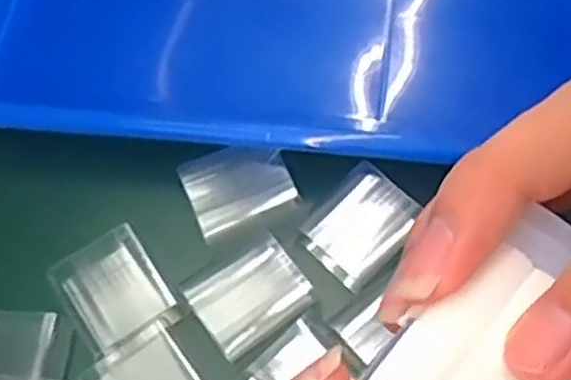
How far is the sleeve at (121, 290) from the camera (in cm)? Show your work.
Endpoints: (86, 246), (139, 333)
Physical span ≈ 4.2 cm
Apparent span = √((139 - 86)² + (333 - 246)²) = 102 px
Focal length ≈ 790 px
Depth = focal length · physical span / apparent span = 790 · 4.2 / 102 = 32.5 cm
